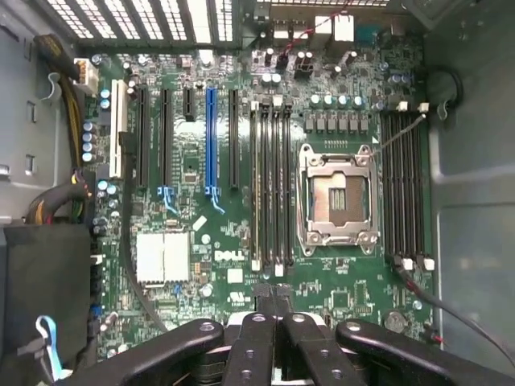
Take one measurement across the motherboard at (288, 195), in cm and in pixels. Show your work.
Actual size: about 30.9 cm
Edge pixels: (95, 207), (428, 187)
Apparent size = sqrt((428 - 95)^2 + (207 - 187)^2) = 334 px
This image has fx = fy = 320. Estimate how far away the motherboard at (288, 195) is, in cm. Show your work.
Distance = focal length * actual size / apparent size = 320 * 30.9 / 334 = 29.6 cm
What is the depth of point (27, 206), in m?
0.218
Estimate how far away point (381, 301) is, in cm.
29.2
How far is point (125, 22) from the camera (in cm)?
25.7
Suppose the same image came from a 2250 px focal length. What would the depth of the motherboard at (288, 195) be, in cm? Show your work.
Distance = focal length * actual size / apparent size = 2250 * 30.9 / 334 = 208.2 cm
